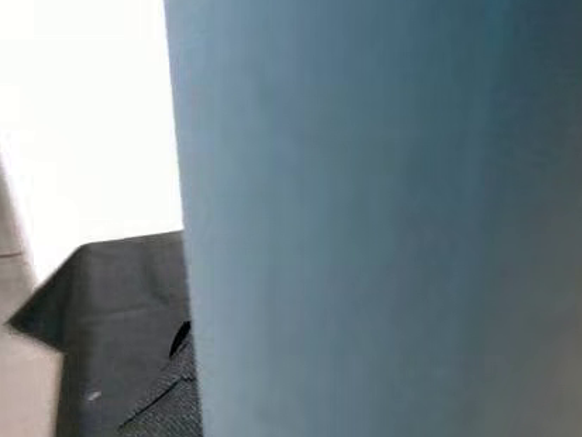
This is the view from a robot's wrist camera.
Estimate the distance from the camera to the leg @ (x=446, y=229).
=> 4.1 cm
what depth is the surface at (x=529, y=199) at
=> 4.0 cm
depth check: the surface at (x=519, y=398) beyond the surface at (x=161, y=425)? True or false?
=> False
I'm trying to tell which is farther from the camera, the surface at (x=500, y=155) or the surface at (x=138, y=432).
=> The surface at (x=138, y=432)
